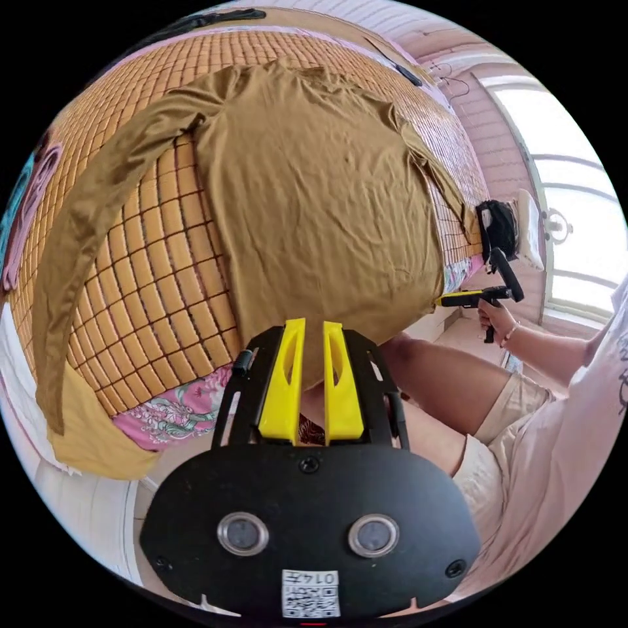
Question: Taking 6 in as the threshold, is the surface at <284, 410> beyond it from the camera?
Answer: No

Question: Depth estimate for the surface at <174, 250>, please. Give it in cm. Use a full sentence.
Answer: Measured from the camera, the surface at <174, 250> is 14.2 cm away.

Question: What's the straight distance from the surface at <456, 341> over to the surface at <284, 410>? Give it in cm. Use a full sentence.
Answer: The straight-line distance between the surface at <456, 341> and the surface at <284, 410> is 184.5 cm.

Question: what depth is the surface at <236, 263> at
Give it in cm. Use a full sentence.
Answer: The z-distance from the camera to the surface at <236, 263> is 17.2 cm.

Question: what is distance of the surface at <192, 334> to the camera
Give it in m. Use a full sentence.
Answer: The surface at <192, 334> appears at a camera distance of 0.167 m.

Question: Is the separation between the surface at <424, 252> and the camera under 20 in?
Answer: Yes

